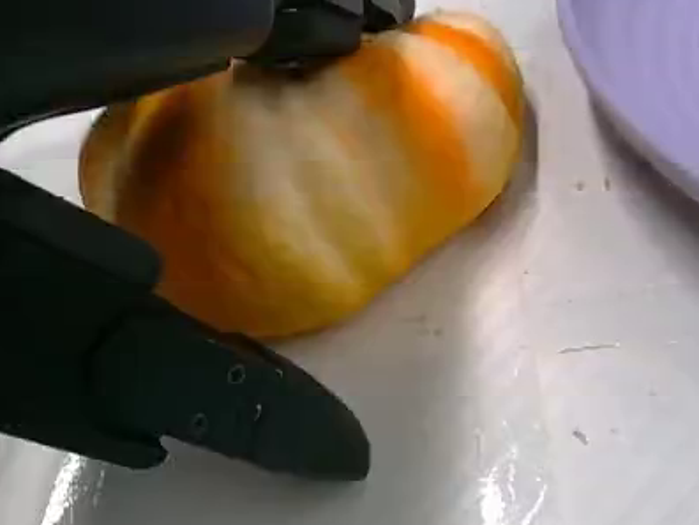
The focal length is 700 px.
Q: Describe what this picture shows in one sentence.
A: Black gripper fingers are around a striped orange-and-cream item that looks like a bread roll, on a shiny whitish surface with part of a lavender dish at the upper right.
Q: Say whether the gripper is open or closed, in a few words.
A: Open, with its fingers apart.
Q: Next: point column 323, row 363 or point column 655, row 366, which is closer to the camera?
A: point column 655, row 366
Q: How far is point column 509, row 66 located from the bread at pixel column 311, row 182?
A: 57 millimetres
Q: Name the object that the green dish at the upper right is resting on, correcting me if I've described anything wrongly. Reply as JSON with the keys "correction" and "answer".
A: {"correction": "The dish at the upper right is purple, not green.", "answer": "a whitish, shiny surface"}
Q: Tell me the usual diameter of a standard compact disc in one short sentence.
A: A standard compact disc is 12 centimetres across.
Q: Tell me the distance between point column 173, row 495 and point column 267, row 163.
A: 70 millimetres
